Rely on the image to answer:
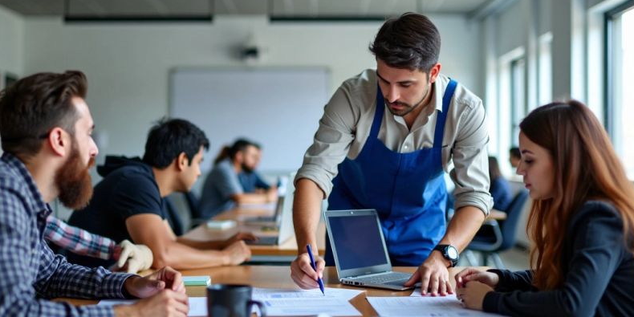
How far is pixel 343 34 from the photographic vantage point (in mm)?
9362

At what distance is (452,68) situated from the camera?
931 cm

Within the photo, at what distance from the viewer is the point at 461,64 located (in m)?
9.34

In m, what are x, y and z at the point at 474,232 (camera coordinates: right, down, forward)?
(0.45, 0.21, 2.05)

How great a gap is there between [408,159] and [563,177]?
705 mm

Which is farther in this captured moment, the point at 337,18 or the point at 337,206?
the point at 337,18

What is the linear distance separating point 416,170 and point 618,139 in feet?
14.1

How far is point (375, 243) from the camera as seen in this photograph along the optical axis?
2077 mm

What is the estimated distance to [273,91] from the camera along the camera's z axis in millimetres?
9371

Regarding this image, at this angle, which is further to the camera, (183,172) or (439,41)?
(183,172)

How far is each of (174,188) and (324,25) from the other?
21.5 feet

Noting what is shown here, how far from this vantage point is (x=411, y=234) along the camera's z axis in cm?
227

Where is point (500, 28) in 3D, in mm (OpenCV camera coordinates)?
(2245, -1595, 8788)

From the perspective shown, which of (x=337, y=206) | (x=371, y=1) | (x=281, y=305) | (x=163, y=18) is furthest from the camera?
(x=371, y=1)

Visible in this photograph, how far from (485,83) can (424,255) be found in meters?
7.15

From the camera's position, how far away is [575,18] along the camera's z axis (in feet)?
20.0

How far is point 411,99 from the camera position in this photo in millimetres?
2030

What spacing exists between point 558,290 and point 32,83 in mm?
1121

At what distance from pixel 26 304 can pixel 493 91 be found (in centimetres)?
834

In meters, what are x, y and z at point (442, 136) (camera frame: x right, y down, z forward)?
(0.38, -0.07, 2.18)

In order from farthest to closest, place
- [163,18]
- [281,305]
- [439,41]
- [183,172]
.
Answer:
[163,18], [183,172], [439,41], [281,305]

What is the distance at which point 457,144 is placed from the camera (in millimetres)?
2192
